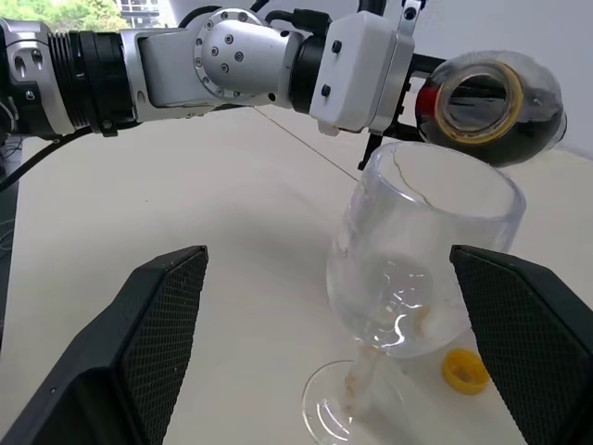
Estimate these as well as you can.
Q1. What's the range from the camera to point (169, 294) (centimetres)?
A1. Around 7.6 cm.

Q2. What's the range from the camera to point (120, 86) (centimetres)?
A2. Around 23.3 cm.

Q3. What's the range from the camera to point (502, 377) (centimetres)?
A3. Around 8.0 cm.

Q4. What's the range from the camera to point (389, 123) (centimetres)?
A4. Around 20.3 cm.

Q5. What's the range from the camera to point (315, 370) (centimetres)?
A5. Around 27.1 cm.

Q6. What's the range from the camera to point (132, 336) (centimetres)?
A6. Around 6.2 cm.

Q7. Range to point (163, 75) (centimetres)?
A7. Its depth is about 24.1 cm.

